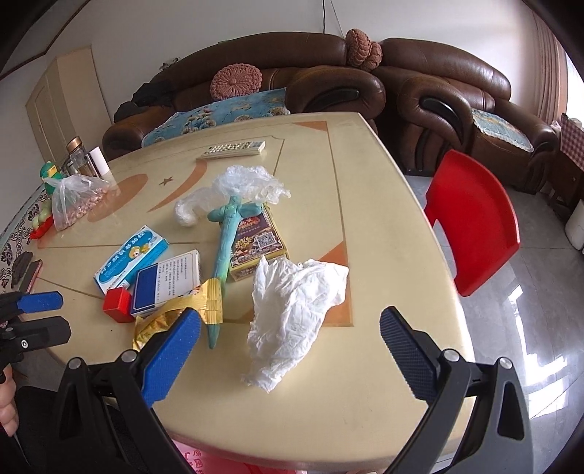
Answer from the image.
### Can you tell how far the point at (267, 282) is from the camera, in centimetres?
Approximately 16.2 centimetres.

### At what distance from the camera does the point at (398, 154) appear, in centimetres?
That's 109.7 centimetres.

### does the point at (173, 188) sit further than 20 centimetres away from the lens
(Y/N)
Y

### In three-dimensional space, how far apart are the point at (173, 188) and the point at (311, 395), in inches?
I get 16.3 inches.

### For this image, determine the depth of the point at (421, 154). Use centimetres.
Its depth is about 102.7 centimetres.

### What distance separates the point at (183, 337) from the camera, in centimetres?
About 9.1 centimetres.

